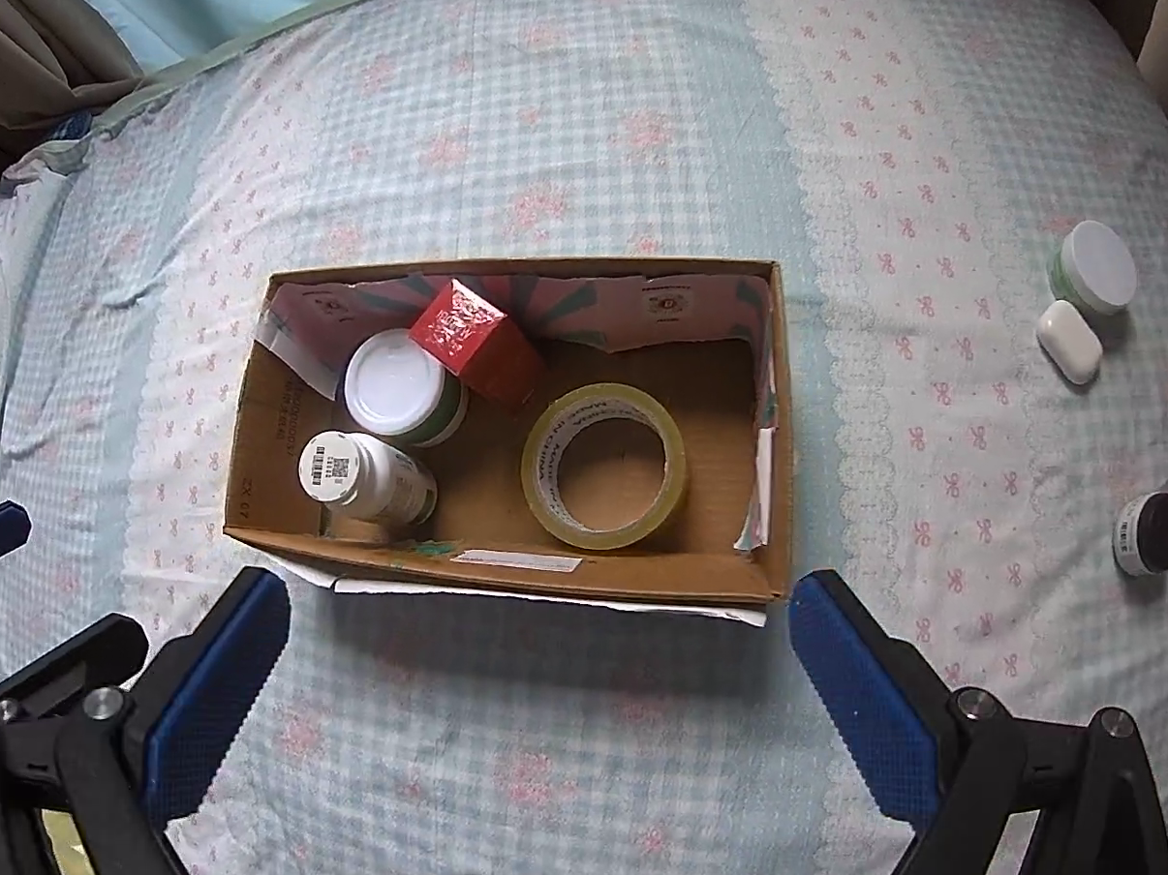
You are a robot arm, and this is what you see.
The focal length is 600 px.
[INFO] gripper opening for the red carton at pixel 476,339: 4.2cm.
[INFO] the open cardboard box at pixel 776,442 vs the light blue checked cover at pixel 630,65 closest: The open cardboard box.
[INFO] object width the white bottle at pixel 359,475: 4.8cm.
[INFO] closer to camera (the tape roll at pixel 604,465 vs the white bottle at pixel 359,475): The white bottle.
